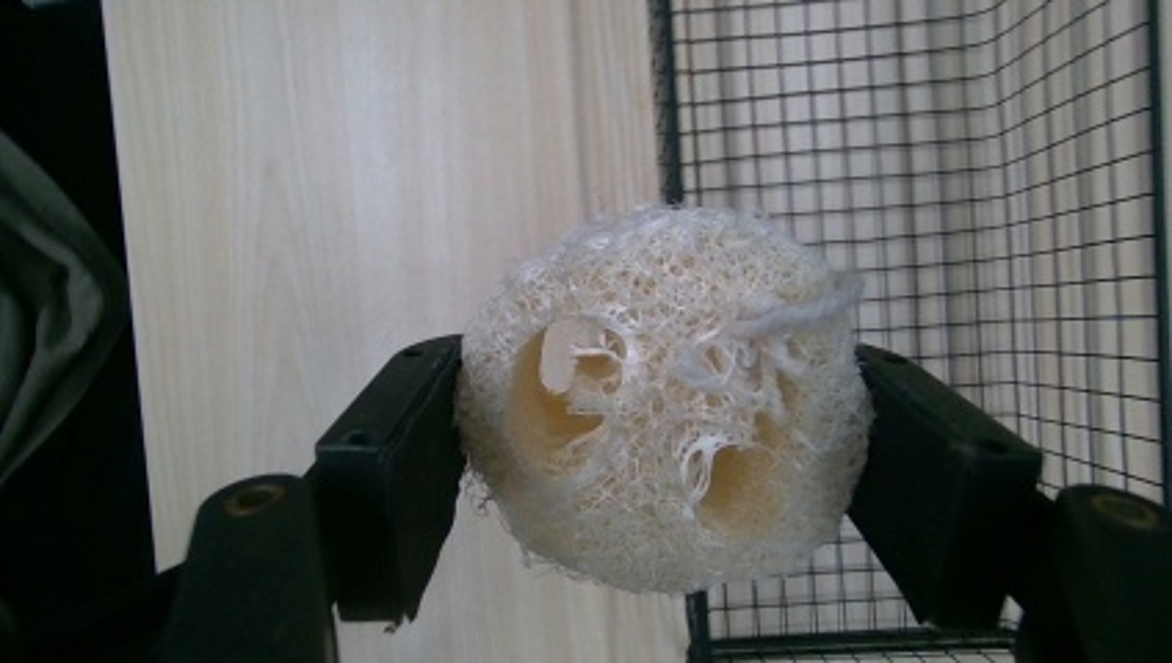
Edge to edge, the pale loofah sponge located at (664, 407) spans 5 centimeters.
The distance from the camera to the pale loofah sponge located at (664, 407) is 7 centimeters.
